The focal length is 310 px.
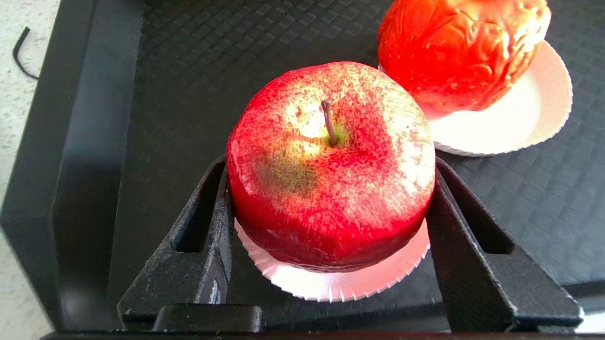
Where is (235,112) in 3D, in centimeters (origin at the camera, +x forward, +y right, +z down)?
(18.4, -4.1, -3.5)

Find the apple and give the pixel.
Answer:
[330,165]

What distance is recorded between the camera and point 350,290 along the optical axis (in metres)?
0.123

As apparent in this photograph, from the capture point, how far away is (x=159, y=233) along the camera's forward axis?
0.162m

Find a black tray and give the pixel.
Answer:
(188, 57)

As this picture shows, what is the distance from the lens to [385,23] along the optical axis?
152 millimetres

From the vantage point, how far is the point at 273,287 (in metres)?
0.147

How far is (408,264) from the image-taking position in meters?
0.124

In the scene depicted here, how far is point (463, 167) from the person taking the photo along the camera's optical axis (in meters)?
0.156

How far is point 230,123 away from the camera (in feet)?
0.595

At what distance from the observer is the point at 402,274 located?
0.123 meters
